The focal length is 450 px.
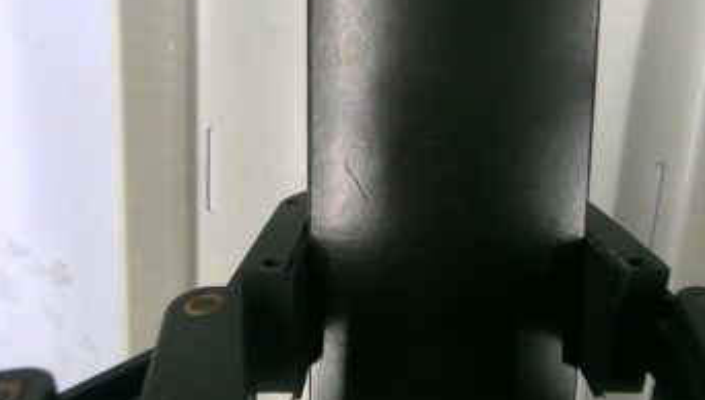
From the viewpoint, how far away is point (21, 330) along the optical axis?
225 millimetres

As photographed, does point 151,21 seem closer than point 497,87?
No

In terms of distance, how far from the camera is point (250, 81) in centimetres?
17.9

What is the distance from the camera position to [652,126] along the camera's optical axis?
15.3 centimetres

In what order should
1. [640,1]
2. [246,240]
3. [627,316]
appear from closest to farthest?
[627,316], [640,1], [246,240]

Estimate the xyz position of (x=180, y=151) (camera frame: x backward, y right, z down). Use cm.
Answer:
(-18.3, -6.8, -1.9)

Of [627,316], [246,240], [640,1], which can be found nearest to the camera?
[627,316]

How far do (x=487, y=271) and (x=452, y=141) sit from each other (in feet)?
0.08

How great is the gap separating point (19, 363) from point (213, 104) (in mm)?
165

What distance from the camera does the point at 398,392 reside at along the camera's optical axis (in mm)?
84

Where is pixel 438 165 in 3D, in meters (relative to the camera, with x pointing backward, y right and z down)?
(-0.077, 0.015, -0.006)

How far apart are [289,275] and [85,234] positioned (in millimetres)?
173

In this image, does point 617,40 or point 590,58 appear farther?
point 617,40

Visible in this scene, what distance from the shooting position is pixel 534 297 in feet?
0.26

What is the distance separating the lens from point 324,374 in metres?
0.09

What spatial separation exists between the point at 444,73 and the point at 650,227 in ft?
0.43

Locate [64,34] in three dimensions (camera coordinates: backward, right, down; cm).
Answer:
(-19.2, -11.9, -6.9)

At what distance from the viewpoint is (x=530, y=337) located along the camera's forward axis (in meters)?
0.08

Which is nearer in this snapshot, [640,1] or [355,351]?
[355,351]

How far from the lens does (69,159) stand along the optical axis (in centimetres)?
20.3

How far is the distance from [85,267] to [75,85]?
8.1 centimetres

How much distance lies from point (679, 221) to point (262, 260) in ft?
0.52

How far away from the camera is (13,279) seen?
0.722 ft
